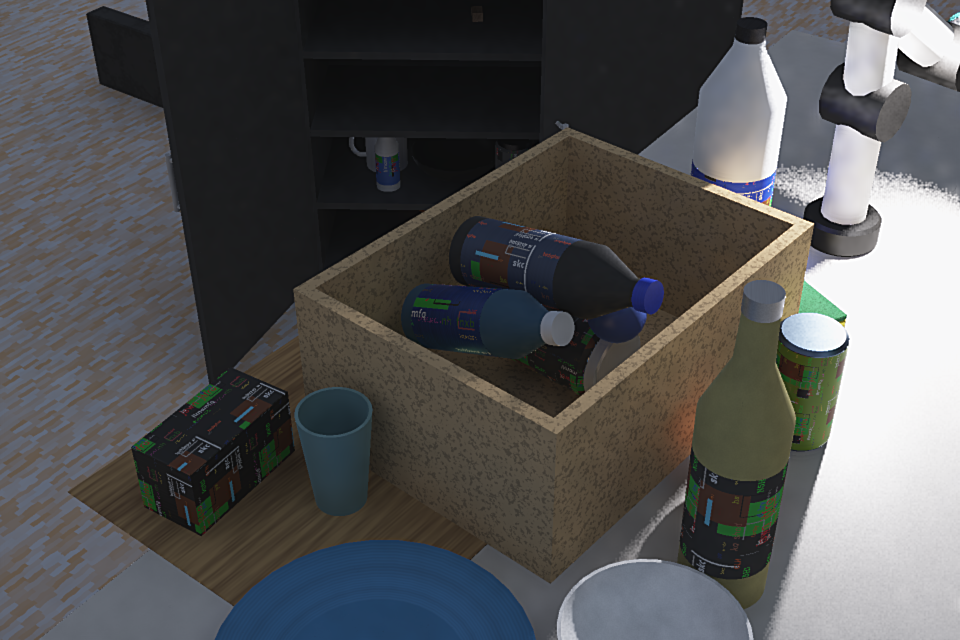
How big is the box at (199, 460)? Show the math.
Physical span ≈ 15.9 cm
Endpoints: (147, 508), (279, 388)
Span in the image = √((279 − 147)² + (508 − 388)²) = 178 px
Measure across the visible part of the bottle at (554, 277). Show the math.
Physical span ≈ 6.8 cm
Endpoints: (547, 308), (565, 236)
Span in the image = √((565 − 547)² + (308 − 236)²) = 74 px
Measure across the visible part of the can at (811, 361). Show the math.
Physical span ≈ 13.2 cm
Endpoints: (800, 450), (817, 314)
Span in the image = √((817 − 800)² + (450 − 314)²) = 137 px
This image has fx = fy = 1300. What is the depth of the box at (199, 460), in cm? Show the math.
Distance from the camera = focal length × physical span ÷ span in the image = 1300 × 15.9 ÷ 178 = 116.1 cm
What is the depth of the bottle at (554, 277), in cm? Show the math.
Distance from the camera = focal length × physical span ÷ span in the image = 1300 × 6.8 ÷ 74 = 119.5 cm
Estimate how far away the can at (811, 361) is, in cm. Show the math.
Distance from the camera = focal length × physical span ÷ span in the image = 1300 × 13.2 ÷ 137 = 125.3 cm
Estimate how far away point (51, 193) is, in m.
3.129
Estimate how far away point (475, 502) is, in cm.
112.9
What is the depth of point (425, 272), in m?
1.289
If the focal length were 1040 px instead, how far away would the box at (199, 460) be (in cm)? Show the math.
Distance from the camera = focal length × physical span ÷ span in the image = 1040 × 15.9 ÷ 178 = 92.9 cm
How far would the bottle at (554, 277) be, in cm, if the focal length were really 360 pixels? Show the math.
Distance from the camera = focal length × physical span ÷ span in the image = 360 × 6.8 ÷ 74 = 33.1 cm
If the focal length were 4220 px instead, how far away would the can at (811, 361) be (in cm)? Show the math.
Distance from the camera = focal length × physical span ÷ span in the image = 4220 × 13.2 ÷ 137 = 406.6 cm
